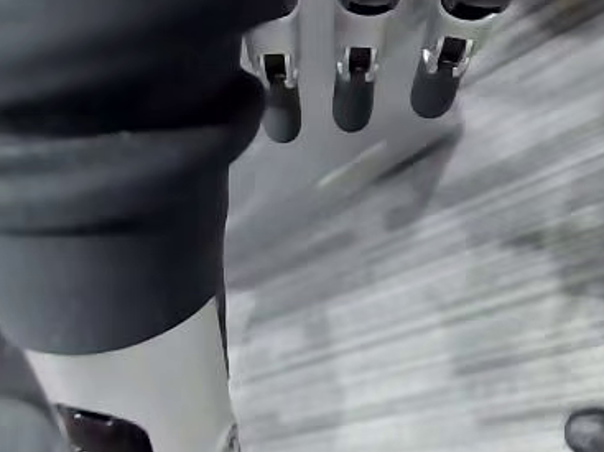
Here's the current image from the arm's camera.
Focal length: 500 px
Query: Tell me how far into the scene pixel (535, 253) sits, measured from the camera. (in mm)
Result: Estimated at 596 mm.
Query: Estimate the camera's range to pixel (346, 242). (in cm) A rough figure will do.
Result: Close to 75 cm.
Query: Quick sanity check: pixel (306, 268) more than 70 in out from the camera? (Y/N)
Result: N
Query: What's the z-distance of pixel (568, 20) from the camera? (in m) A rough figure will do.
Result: Approximately 0.54 m.
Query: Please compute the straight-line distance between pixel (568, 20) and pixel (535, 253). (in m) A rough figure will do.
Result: Roughly 0.28 m.
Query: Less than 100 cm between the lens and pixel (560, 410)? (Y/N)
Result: Y
